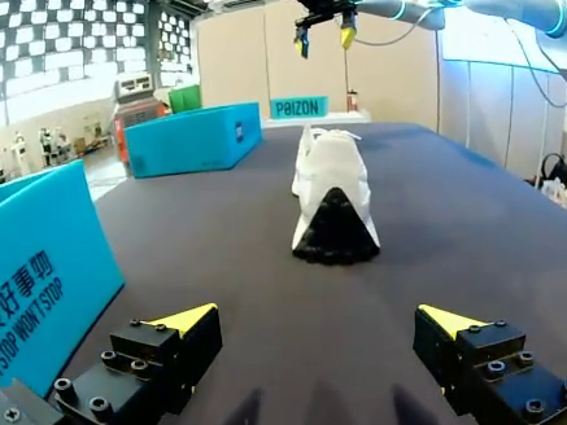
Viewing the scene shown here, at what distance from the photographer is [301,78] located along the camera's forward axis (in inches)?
91.48

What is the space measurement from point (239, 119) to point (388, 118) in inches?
74.44

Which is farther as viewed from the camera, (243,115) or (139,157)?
(243,115)

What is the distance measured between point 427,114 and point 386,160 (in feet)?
6.24

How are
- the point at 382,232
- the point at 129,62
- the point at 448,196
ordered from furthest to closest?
1. the point at 129,62
2. the point at 448,196
3. the point at 382,232

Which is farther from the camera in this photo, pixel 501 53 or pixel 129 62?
pixel 129 62

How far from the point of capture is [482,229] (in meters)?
0.28

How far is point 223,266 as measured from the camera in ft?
0.94

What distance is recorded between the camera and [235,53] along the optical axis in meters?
2.42

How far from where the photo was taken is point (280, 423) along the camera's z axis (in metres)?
0.13

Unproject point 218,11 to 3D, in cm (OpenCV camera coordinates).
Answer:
(-190.9, -524.4, 566.7)

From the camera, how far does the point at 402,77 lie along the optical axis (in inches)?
77.29

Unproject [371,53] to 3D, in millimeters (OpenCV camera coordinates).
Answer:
(718, -1368, 1978)

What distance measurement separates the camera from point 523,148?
1835 mm

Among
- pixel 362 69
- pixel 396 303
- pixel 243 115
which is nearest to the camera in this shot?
pixel 396 303

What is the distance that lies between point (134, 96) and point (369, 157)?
3.77 m

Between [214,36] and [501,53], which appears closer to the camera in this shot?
[501,53]

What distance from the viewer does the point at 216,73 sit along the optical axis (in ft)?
8.43

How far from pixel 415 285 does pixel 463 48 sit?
84.45 inches

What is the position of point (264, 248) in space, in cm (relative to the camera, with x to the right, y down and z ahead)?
(-2.3, 4.1, 31.4)

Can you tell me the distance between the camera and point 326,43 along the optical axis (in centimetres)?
209.3

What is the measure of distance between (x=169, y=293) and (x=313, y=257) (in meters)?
0.15
